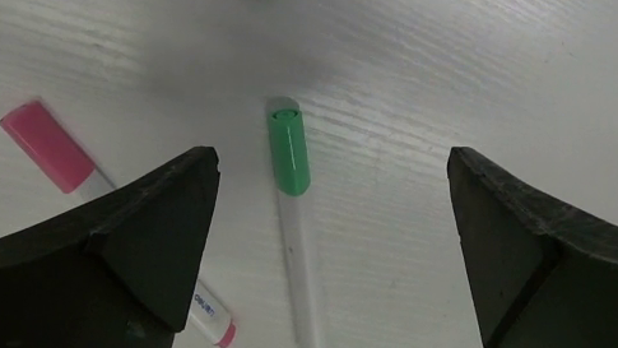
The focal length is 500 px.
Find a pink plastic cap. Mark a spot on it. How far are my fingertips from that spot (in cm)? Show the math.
Where the fingertips would meet: pixel (331, 157), depth ≈ 14.9 cm
Pink plastic cap: pixel (29, 124), depth ≈ 15.5 cm
Forward = object depth − fingertip depth = 15.5 − 14.9 = 0.6 cm
Right of the fingertips ≈ -9.5 cm
Down from the fingertips ≈ -0.9 cm
Total distance = √(forward² + right² + down²) = √(0.6² + (-9.5)² + (-0.9)²) = 9.6 cm
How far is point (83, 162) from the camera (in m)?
0.17
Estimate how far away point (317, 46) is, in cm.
17.5
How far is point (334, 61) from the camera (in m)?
0.18
